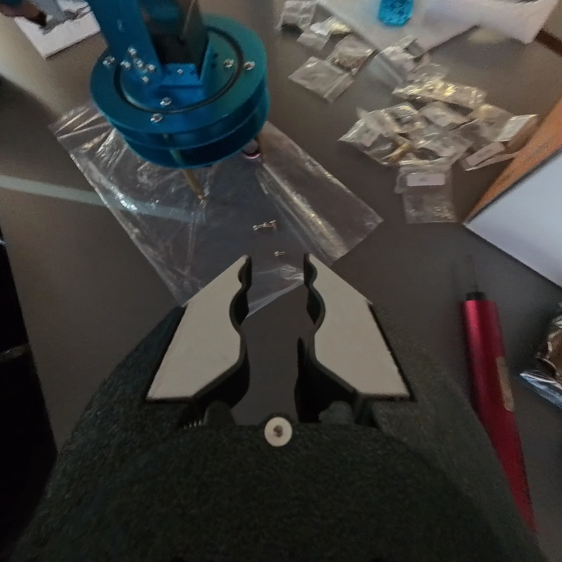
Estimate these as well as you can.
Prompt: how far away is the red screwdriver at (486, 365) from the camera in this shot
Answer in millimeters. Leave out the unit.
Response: 151

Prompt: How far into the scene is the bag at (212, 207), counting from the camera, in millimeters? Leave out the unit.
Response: 215

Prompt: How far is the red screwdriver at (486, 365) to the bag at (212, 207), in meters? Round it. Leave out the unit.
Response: 0.24

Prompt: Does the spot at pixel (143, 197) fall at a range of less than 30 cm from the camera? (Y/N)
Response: Y

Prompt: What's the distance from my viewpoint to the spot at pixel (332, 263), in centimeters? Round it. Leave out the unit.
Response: 19

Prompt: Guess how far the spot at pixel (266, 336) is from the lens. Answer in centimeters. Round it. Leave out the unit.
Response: 18

